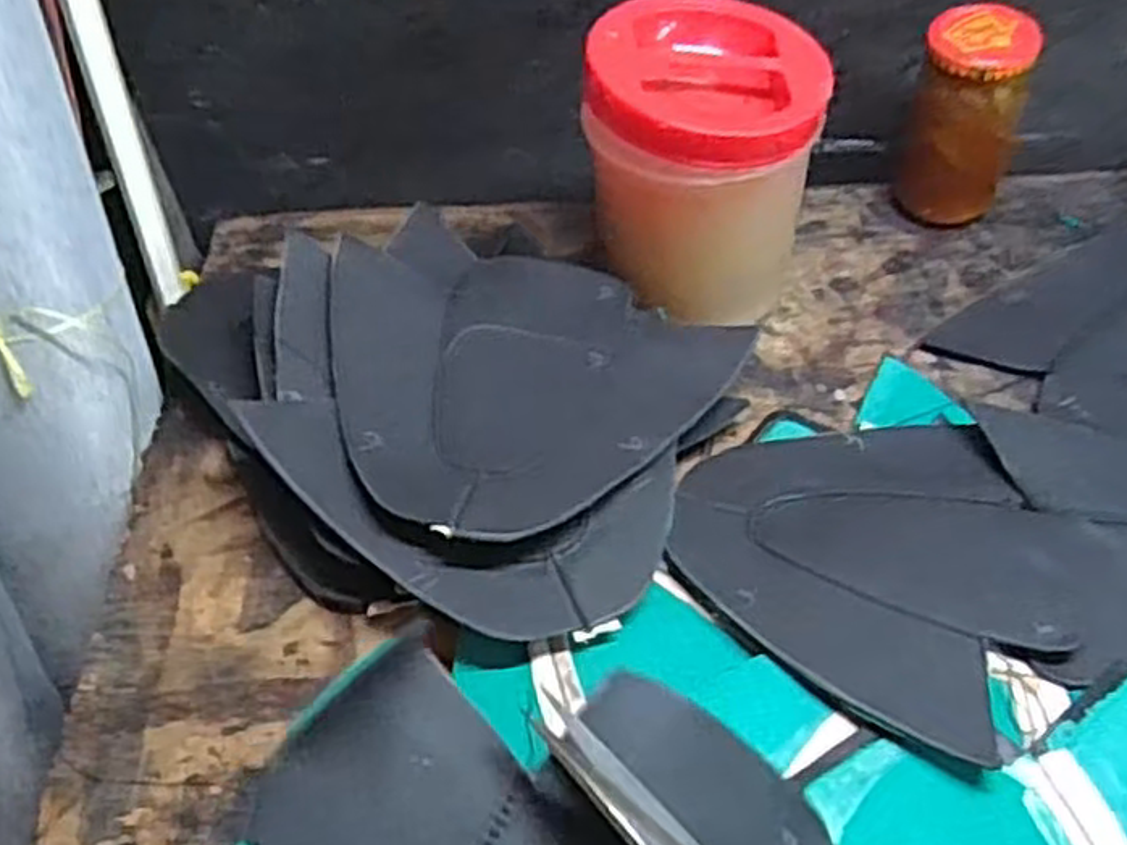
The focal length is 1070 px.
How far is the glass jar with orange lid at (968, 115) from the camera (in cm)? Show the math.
Endpoints: (995, 1), (926, 227)
True size ≈ 13.8 cm
Size in the image = √((995 − 926)² + (227 − 1)²) = 236 px
Distance from the camera = focal length × true size / size in the image = 1070 × 13.8 / 236 = 62.6 cm
